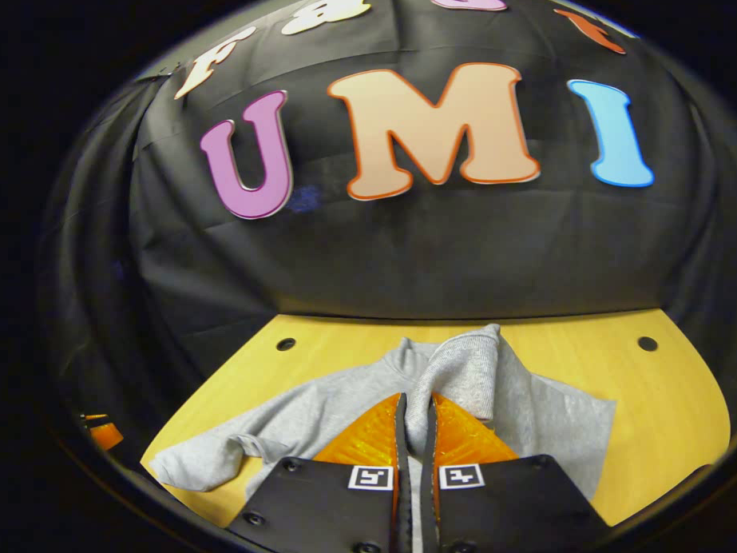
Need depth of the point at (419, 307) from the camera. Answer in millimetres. 621 millimetres
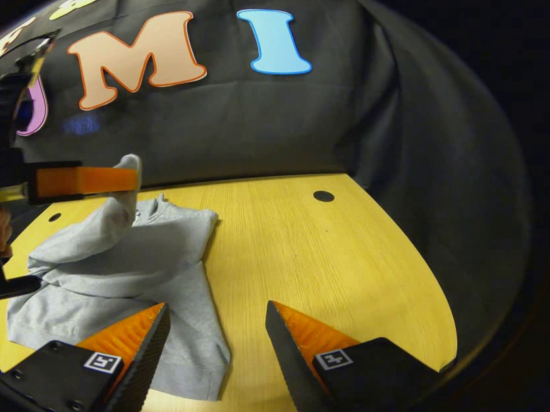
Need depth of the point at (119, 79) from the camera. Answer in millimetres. 371 millimetres
